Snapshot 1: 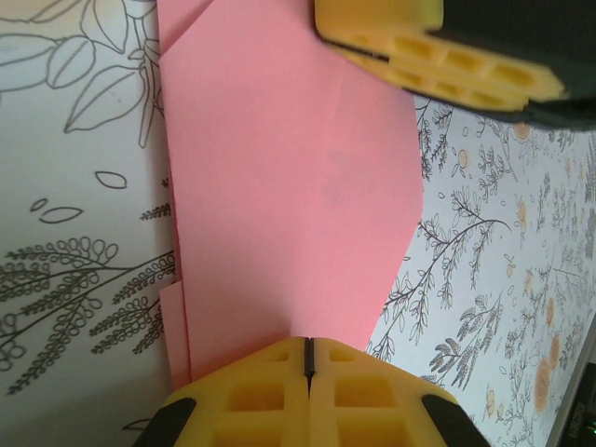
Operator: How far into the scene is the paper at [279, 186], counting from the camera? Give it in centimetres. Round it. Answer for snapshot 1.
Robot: About 9 centimeters.
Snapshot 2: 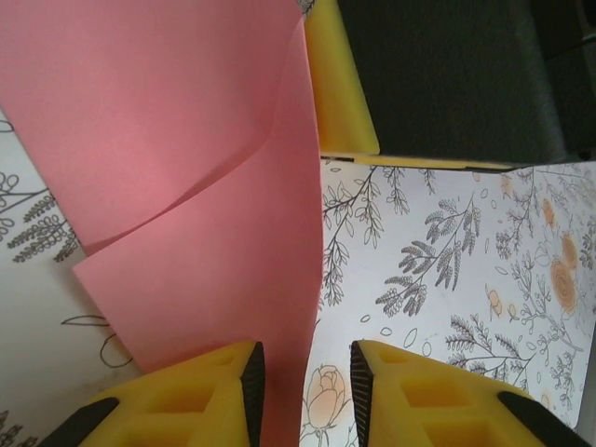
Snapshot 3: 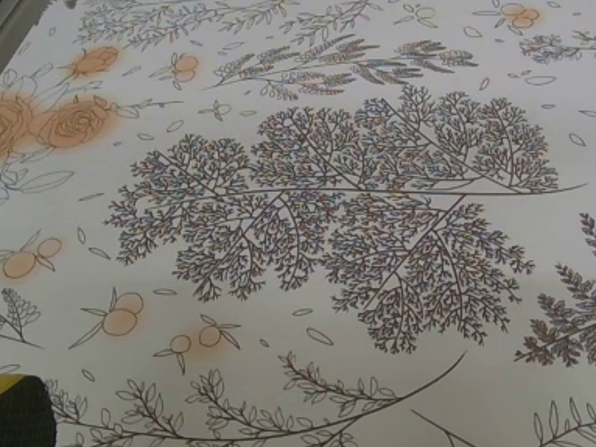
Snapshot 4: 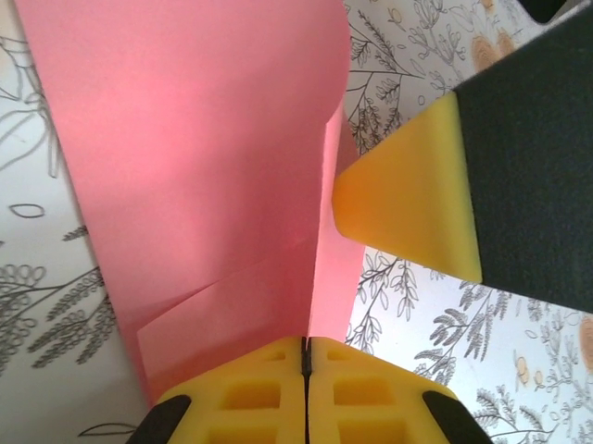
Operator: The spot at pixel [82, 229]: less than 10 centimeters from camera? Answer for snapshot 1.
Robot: Yes.
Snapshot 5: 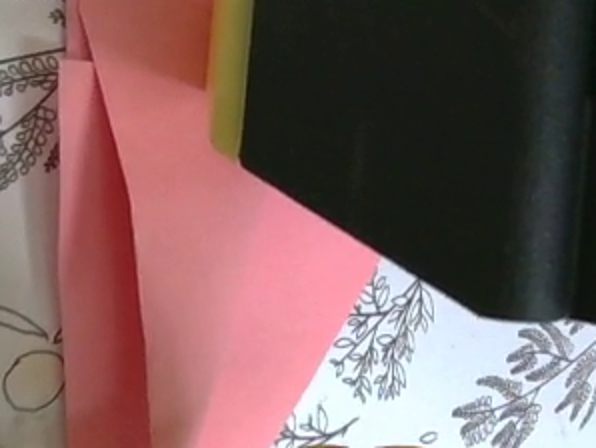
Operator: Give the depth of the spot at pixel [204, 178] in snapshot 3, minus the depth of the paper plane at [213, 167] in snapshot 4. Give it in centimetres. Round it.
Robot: 13 centimeters.
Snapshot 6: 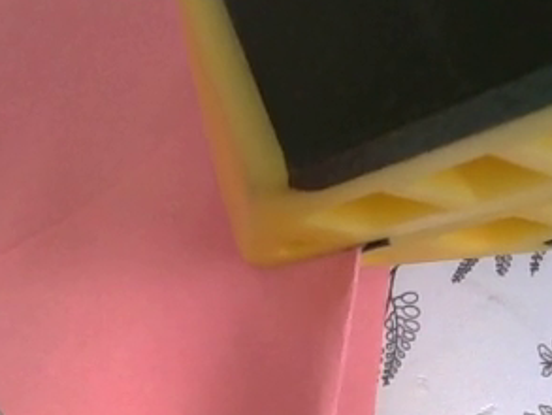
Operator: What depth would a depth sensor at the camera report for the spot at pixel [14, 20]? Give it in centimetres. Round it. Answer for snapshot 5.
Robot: About 10 centimeters.
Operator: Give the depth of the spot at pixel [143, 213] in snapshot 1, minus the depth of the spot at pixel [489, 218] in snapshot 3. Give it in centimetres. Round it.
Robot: -12 centimeters.
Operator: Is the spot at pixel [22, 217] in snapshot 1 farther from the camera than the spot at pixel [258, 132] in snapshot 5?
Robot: No.
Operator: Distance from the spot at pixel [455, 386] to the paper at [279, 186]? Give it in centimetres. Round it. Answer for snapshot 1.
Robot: About 14 centimeters.
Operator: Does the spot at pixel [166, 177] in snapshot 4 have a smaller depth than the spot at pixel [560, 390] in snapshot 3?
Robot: Yes.
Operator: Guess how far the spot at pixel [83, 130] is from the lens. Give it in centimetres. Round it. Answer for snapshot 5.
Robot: About 11 centimeters.
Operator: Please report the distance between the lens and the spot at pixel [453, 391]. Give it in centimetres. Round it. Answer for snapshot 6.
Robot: About 11 centimeters.
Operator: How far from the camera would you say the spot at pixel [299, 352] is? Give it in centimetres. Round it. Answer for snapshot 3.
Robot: About 18 centimeters.
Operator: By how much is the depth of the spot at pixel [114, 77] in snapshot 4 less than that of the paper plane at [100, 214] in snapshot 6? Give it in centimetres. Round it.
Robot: 2 centimeters.
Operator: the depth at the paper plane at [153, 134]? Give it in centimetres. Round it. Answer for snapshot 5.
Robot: About 12 centimeters.
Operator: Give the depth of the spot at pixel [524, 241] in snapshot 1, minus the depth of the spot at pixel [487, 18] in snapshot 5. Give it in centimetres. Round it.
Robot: 17 centimeters.
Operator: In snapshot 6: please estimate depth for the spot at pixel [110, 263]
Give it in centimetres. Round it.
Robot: About 11 centimeters.
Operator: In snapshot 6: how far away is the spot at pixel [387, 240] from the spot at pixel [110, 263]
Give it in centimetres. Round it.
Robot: About 4 centimeters.
